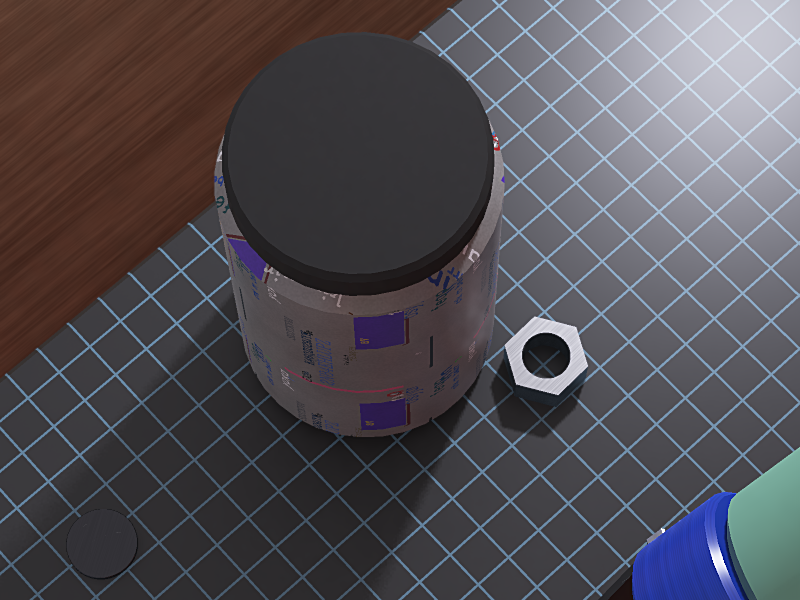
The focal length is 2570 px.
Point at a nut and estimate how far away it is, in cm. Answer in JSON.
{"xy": [545, 337], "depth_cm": 89.1}
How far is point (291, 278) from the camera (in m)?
0.762
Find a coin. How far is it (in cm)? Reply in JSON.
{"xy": [102, 544], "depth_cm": 87.3}
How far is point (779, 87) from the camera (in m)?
0.932
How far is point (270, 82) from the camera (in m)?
0.771
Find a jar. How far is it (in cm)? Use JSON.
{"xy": [362, 231], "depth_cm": 75.4}
